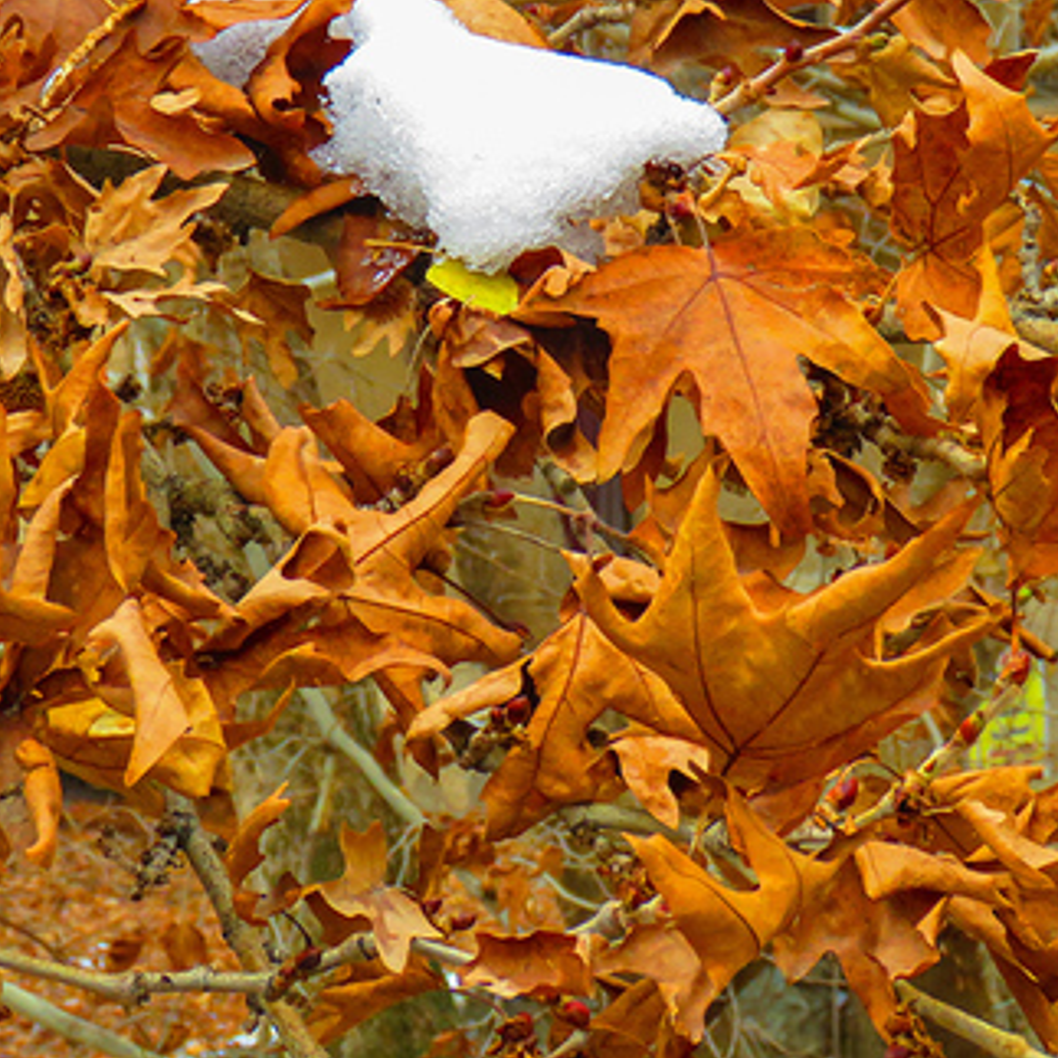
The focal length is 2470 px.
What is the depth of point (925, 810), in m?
0.943
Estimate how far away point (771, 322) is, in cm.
89.3
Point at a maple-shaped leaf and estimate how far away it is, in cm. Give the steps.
Pixel: (784, 646)
Edges: (601, 633), (958, 646)
Size in pixels = √((958 − 601)² + (646 − 633)²) = 357 px
Real size ≈ 11.0 cm
Distance from the camera = focal length × real size ÷ size in pixels = 2470 × 11.0 ÷ 357 = 76.1 cm
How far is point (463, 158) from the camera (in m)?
0.994
